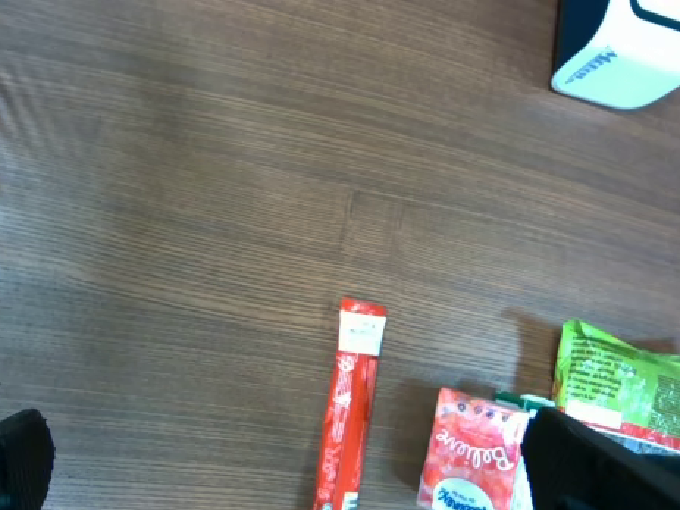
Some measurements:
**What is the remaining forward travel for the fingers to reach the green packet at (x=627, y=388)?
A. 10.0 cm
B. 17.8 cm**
B.

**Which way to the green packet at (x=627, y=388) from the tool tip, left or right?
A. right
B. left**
A.

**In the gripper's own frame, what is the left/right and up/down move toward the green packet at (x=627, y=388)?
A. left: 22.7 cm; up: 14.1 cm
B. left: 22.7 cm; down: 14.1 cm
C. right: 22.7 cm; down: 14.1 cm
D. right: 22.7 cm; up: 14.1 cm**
C.

